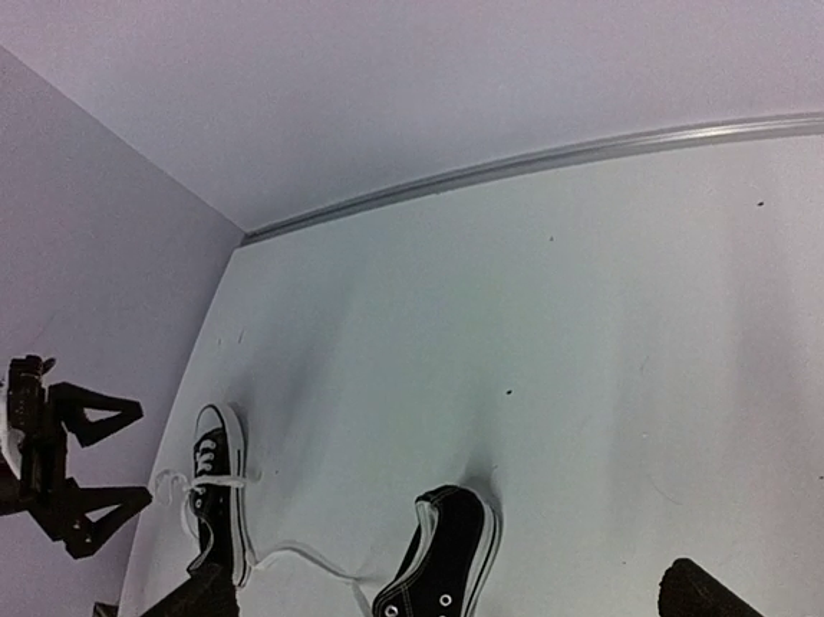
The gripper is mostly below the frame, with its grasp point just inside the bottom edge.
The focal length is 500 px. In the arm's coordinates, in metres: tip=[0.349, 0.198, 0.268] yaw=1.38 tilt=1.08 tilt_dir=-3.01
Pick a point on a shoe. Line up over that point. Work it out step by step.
Shoe: at (422, 613)
Going straight down, the gripper lands at: (651, 589)
Gap right in the image ≈ -0.164 m
Gap up in the image ≈ -0.007 m
Image right, in the arm's axes = (cos(yaw), sin(yaw)) = (cos(1.38), sin(1.38)) = (0.190, 0.982)
Image up, in the arm's axes = (-sin(yaw), cos(yaw)) = (-0.982, 0.190)
Move = gap right × image right + gap up × image up = -0.164 × (0.190, 0.982) + (-0.007) × (-0.982, 0.190) = (-0.024, -0.162) m
New position = tip + move = (0.349, 0.198) + (-0.024, -0.162) = (0.325, 0.036) m
Length of the move = √((-0.024)² + (-0.162)²) = 0.164 m
Already lined up (within 0.02 m)? 0.164 ≥ 0.02, so no
